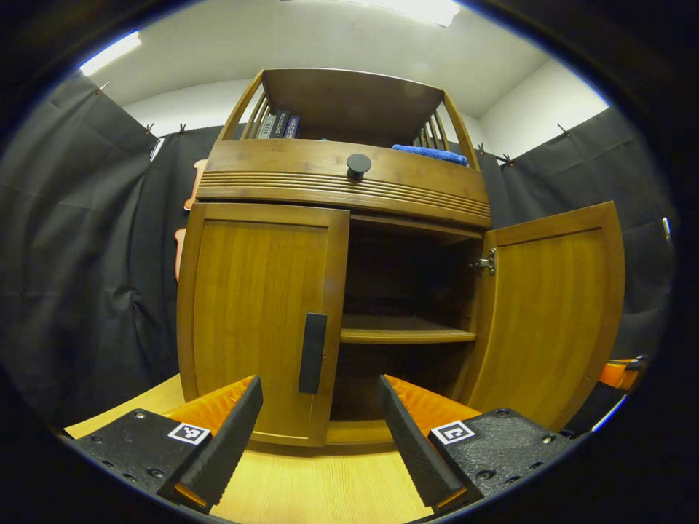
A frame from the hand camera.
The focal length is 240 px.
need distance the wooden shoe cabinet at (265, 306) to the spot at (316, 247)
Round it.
I'd say 13 cm.
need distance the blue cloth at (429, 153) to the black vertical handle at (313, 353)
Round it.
I'd say 47 cm.
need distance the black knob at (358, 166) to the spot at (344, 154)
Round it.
I'd say 7 cm.
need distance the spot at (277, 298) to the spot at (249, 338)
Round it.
I'd say 9 cm.
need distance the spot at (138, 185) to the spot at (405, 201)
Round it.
I'd say 121 cm.
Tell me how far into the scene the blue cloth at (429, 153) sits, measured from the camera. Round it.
The blue cloth at (429, 153) sits about 42 cm away.
